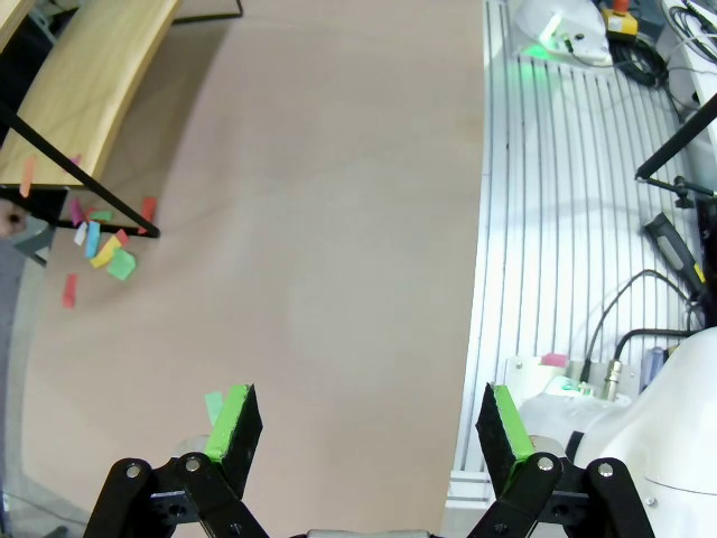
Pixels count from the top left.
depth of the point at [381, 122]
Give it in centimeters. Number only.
50.9
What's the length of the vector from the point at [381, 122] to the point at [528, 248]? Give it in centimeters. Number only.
30.9
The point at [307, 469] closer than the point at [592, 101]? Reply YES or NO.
YES
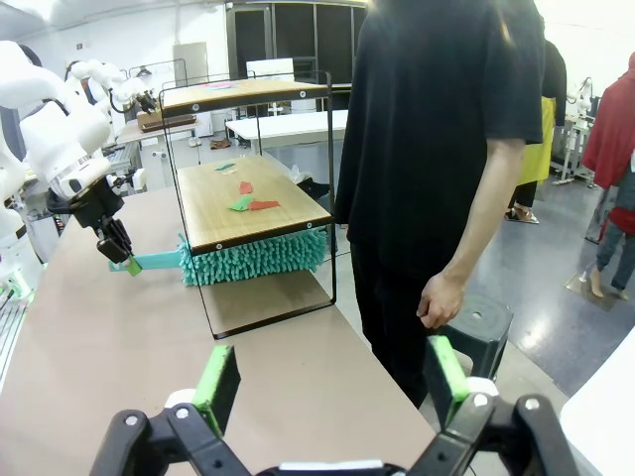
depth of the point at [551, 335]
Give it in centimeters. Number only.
152.8
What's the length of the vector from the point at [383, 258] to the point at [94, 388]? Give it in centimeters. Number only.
59.6
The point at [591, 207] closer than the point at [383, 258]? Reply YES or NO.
NO
